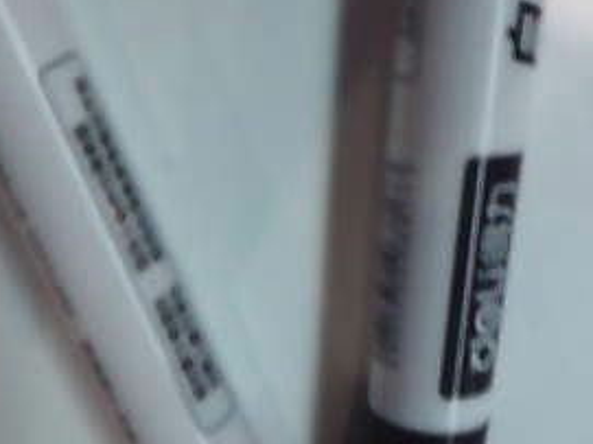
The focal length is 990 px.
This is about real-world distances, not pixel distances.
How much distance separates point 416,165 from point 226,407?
0.119 ft

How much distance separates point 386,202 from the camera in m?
0.119

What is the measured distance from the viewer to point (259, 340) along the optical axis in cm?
12.8

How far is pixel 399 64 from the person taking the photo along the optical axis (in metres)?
0.115

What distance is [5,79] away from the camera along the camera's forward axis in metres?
0.104

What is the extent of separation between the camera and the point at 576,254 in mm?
131

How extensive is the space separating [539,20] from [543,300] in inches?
1.49

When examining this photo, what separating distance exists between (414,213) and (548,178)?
0.88 inches

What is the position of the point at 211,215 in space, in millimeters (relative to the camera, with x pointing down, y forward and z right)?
(-1, 123, -11)

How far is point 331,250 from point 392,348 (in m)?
0.015

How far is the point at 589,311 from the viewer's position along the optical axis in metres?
0.134

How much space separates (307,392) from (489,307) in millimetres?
28

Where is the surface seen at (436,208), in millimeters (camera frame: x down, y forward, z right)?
(-1, 114, 15)

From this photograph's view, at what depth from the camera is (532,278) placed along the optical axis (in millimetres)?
131

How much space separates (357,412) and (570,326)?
0.030m

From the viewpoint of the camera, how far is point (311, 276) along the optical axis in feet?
0.416

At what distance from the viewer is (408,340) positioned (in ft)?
0.387

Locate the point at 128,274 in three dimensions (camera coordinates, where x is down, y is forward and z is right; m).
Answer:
(0.006, 0.110, -0.019)
